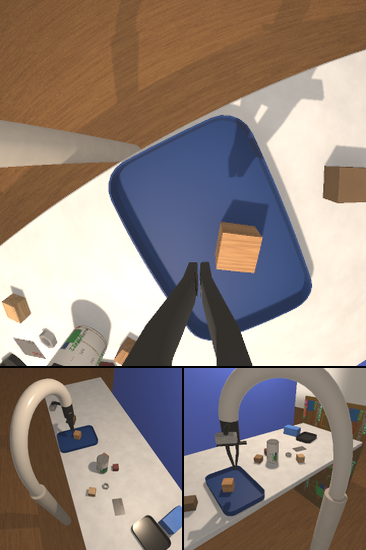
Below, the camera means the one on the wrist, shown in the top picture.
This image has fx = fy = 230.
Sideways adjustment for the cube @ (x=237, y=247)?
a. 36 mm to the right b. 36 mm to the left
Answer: a
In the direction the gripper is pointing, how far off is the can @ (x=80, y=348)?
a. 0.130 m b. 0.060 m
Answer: b
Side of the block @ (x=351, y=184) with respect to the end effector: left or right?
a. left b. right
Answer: b
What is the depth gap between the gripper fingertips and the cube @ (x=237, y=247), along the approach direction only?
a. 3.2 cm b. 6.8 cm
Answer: b
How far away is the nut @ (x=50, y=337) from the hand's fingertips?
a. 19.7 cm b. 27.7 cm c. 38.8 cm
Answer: c
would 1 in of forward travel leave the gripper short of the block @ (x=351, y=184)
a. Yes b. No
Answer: a
